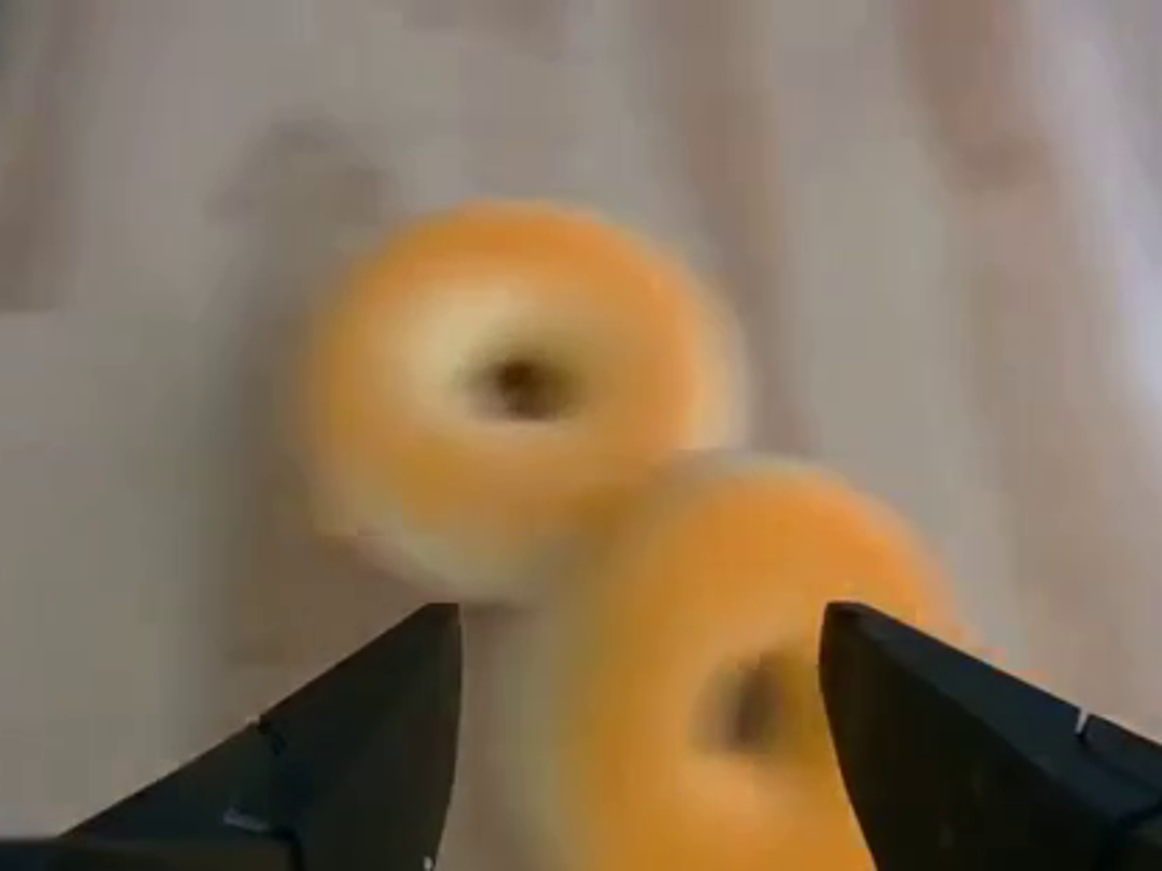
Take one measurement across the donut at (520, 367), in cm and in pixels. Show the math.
True size ≈ 8.7 cm
Opposite edges: (317, 517), (670, 257)
Size in pixels = sqrt((670 - 317)^2 + (517 - 257)^2) = 438 px
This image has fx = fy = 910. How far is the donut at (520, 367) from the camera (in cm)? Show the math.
Depth = focal length * true size / size in pixels = 910 * 8.7 / 438 = 18.1 cm
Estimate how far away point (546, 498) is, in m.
0.156
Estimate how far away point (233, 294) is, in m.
0.195
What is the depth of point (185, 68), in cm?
21.3
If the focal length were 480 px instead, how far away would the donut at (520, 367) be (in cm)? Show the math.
Depth = focal length * true size / size in pixels = 480 * 8.7 / 438 = 9.5 cm
